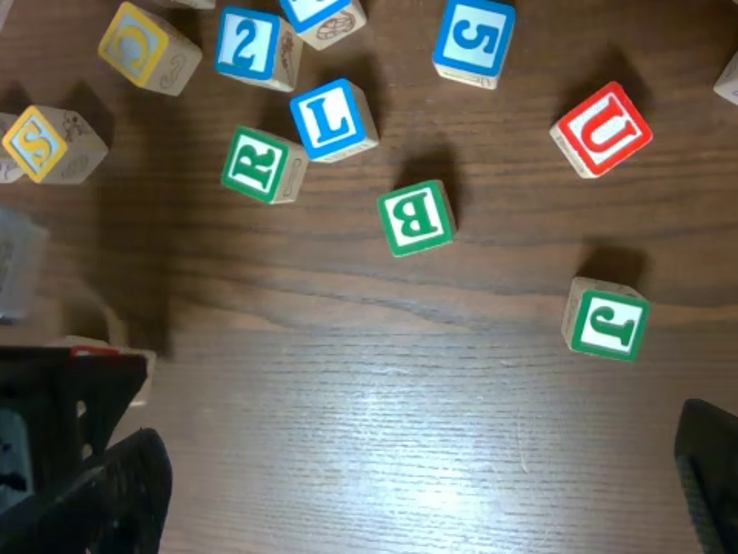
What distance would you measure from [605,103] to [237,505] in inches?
12.18

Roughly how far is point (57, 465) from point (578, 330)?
0.22 m

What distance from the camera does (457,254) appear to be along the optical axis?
10.29 inches

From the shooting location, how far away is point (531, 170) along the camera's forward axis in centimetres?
24.5

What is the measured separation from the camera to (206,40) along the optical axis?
272 millimetres

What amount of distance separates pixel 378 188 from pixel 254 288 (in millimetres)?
93

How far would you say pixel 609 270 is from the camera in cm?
24.4

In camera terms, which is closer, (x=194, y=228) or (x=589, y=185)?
(x=589, y=185)

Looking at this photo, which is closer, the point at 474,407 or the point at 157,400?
the point at 474,407

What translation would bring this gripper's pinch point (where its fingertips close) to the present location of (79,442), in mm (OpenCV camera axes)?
(-125, 33, 117)

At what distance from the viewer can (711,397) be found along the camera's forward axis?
0.24 meters

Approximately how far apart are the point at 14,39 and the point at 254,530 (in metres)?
0.33

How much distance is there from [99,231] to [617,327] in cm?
29.3

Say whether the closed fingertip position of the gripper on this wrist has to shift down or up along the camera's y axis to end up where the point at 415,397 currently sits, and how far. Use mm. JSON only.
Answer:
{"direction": "down", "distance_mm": 34}

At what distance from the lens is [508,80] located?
0.24 meters

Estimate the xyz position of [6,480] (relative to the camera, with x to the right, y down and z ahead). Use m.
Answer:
(-0.128, 0.072, 0.186)

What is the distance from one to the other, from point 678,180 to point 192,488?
335 mm

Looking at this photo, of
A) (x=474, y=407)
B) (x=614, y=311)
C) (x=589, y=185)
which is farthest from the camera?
(x=474, y=407)

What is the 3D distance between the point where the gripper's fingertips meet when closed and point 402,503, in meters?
0.23

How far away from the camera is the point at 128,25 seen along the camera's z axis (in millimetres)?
247

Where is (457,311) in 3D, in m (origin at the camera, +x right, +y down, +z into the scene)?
(0.048, 0.019, 0.267)

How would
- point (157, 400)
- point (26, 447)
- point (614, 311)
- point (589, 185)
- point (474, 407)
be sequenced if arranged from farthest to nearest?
point (157, 400) > point (474, 407) > point (589, 185) > point (614, 311) > point (26, 447)

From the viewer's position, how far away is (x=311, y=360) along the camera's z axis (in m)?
0.29

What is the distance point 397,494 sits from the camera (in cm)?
29.6

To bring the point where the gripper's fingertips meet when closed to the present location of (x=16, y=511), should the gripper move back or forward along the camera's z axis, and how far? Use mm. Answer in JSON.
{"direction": "back", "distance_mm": 24}

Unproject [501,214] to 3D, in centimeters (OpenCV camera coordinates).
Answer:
(6.9, -3.2, 25.2)

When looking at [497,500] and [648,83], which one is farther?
[497,500]
